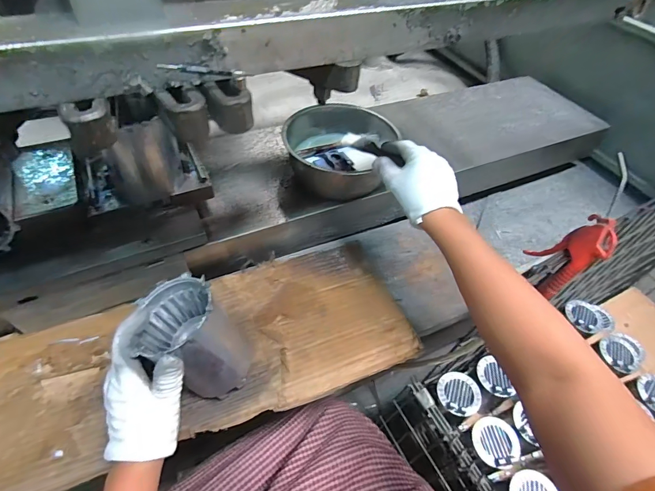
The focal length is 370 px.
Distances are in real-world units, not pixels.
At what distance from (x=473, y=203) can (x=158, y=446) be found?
72.9 centimetres

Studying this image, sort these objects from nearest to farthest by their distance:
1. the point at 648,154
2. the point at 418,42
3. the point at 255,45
the point at 255,45 < the point at 418,42 < the point at 648,154

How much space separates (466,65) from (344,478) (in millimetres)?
1105

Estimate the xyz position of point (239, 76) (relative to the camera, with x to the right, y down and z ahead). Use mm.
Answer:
(-67, -129, 286)

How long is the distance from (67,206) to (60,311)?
0.139 metres

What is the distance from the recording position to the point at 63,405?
434 millimetres

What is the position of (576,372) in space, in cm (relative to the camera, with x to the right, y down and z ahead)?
(21.3, 10.8, 31.9)

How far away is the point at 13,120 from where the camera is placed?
0.912ft

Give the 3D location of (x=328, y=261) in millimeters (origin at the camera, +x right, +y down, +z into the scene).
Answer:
(1, 25, 586)

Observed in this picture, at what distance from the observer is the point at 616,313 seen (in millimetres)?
1158

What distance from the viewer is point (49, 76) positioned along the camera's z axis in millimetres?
248

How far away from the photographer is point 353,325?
518 mm

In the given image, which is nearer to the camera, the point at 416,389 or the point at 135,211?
the point at 135,211

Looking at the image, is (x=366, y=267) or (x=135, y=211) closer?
(x=135, y=211)

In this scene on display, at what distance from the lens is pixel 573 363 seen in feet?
1.067

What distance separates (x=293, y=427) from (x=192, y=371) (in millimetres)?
318

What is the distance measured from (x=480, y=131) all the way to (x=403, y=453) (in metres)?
0.723

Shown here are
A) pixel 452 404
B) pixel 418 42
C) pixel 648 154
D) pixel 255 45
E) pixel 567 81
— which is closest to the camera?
pixel 255 45

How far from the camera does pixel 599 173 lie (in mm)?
871

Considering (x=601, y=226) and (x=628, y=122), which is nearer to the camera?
(x=601, y=226)

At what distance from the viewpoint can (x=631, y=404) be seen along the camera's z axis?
294 millimetres

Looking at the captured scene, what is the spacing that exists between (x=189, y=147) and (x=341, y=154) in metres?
0.245

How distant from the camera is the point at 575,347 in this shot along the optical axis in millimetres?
335
